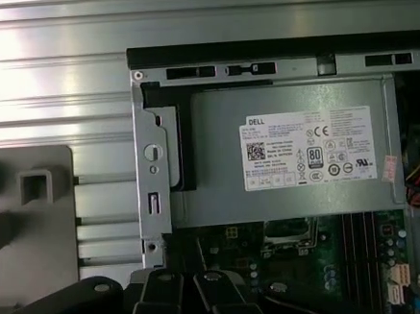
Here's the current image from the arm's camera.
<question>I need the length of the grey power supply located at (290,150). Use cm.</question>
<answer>12.0cm.</answer>
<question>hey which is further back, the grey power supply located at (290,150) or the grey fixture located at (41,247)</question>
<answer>The grey fixture.</answer>
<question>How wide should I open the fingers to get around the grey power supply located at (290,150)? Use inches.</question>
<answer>3.0in.</answer>
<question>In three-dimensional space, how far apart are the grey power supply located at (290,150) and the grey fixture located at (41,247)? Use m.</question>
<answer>0.260m.</answer>
